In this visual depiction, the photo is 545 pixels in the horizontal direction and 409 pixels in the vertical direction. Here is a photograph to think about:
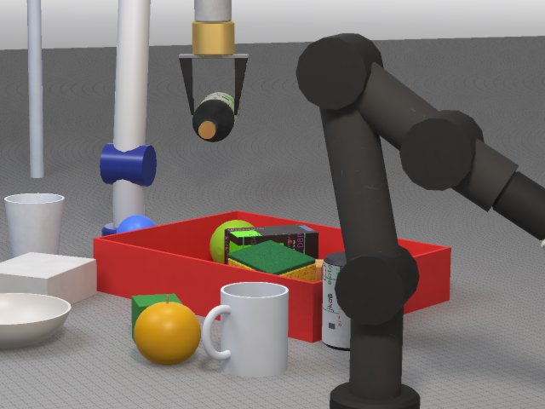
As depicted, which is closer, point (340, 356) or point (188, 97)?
point (340, 356)

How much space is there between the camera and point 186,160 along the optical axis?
327.8 centimetres

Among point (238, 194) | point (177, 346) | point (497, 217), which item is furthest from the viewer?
point (238, 194)

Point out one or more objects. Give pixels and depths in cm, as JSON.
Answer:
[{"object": "bottle", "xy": [215, 116], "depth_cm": 265.0}, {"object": "cup", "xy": [34, 222], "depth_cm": 211.8}]

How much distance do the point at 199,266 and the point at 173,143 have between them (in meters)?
1.656

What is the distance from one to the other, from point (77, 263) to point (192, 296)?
7.07 inches

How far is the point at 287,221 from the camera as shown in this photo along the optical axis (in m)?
2.198

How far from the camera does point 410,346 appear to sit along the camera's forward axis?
1794 mm

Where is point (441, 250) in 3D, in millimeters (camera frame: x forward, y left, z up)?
(1996, -231, -62)

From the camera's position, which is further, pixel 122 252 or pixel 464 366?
pixel 122 252

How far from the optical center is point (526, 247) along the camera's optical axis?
2.384 m

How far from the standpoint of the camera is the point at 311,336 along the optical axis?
1803 mm

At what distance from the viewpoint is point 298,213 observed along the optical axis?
2.659 m

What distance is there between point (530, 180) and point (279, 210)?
1.297 m

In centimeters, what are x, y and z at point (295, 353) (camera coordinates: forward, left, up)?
(175.8, -2.7, -17.9)

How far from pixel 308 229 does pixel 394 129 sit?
2.266ft

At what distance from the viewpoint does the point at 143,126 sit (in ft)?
7.581

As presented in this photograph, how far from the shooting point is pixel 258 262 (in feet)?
6.259
